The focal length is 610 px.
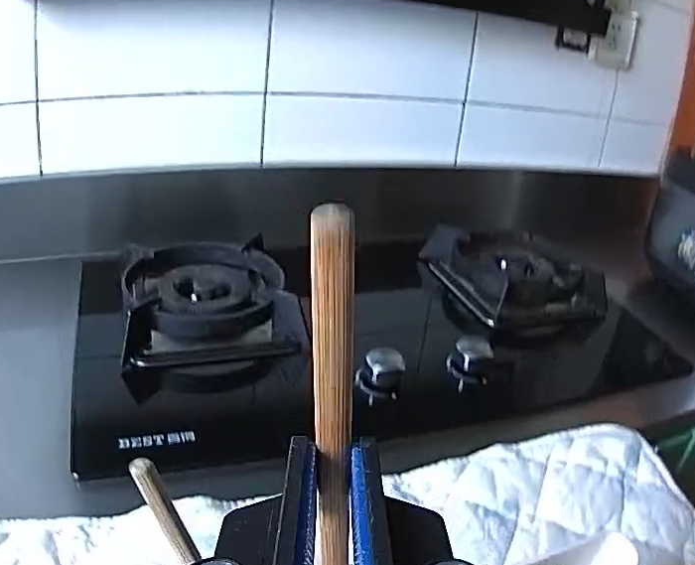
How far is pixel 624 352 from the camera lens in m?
0.747

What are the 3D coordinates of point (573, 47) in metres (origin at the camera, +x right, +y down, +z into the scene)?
(0.400, -0.418, 0.978)

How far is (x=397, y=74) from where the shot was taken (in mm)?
906

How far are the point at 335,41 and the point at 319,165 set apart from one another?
0.620 ft

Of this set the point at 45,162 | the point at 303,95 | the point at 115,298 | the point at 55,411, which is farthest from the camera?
the point at 303,95

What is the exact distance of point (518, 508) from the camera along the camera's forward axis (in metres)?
0.464

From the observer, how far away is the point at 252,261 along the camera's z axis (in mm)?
744

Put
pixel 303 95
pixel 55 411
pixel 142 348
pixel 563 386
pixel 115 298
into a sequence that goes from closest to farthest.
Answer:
1. pixel 55 411
2. pixel 142 348
3. pixel 563 386
4. pixel 115 298
5. pixel 303 95

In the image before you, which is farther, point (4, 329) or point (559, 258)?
point (559, 258)

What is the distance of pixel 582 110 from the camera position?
1045 millimetres

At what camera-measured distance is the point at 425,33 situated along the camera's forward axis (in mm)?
888

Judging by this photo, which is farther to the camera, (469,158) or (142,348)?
(469,158)

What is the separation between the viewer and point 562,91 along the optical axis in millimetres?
1013

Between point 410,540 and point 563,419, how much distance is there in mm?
580

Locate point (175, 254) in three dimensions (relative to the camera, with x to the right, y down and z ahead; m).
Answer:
(-0.215, -0.036, 0.746)

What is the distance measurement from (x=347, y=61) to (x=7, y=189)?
1.726 feet

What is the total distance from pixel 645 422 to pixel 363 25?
0.663m

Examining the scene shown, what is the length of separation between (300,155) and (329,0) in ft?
0.788

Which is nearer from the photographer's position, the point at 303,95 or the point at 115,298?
the point at 115,298

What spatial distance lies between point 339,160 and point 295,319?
0.363 m

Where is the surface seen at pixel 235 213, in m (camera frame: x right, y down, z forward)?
(-0.166, -0.102, 0.899)

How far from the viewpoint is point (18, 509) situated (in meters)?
0.429

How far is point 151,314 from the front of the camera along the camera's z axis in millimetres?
634
